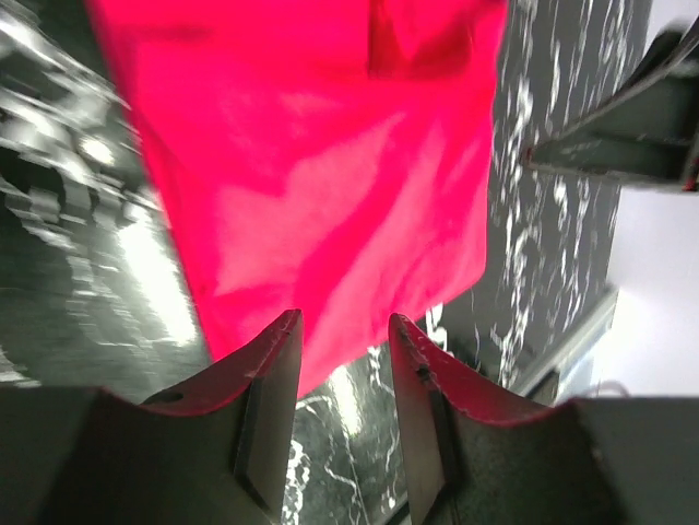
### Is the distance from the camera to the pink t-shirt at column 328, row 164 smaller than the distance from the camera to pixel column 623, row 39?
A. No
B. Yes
B.

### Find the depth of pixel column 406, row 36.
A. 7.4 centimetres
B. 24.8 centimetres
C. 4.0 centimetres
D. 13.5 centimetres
B.

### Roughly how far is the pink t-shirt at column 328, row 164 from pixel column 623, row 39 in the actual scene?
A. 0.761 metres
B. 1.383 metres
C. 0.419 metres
C.

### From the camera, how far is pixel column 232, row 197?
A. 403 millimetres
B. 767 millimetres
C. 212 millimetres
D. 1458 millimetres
C.

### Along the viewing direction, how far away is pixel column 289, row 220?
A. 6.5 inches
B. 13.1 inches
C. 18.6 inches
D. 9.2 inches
D.

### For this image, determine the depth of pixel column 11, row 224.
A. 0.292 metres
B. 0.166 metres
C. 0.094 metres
B.

